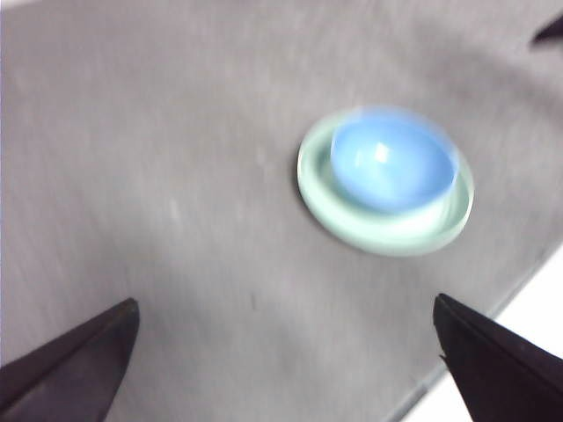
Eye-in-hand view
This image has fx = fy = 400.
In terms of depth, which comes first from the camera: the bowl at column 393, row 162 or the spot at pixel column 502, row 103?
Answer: The bowl at column 393, row 162 is closer.
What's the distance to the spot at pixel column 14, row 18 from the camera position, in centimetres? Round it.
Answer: It's about 58cm away.
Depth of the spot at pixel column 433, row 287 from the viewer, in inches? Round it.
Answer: Somewhere near 16in.
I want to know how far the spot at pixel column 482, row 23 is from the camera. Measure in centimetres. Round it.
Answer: 69cm from the camera.
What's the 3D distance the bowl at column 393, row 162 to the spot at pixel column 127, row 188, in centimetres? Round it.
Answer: About 31cm.
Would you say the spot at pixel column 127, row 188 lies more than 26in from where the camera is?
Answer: Nope
